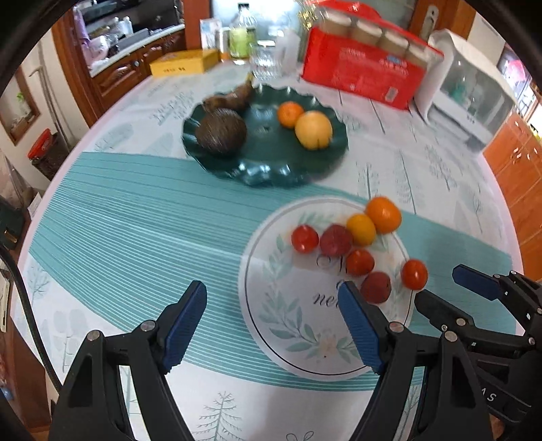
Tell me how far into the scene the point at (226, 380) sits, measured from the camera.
About 152 mm

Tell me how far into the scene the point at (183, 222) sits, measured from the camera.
About 218 mm

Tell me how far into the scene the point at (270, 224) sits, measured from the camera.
About 224 mm

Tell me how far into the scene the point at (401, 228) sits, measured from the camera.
About 234 mm

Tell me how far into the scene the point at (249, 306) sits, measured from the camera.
About 185 mm

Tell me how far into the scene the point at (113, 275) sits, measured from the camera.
About 183 mm

